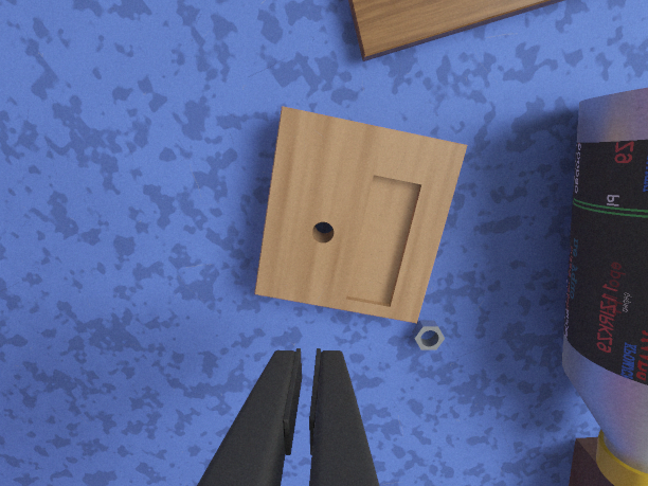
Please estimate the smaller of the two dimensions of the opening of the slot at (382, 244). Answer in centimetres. Around 2 centimeters.
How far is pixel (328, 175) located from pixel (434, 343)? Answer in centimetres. Around 10 centimeters.
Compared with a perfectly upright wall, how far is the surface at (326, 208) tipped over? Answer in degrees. Around 90 deg.
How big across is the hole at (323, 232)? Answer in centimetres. Around 1 centimeter.
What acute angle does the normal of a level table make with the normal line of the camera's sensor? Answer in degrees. Around 15 deg.
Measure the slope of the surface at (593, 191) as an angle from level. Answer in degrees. Around 89 deg.
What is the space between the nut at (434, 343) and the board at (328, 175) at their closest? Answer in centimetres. Around 1 centimeter.
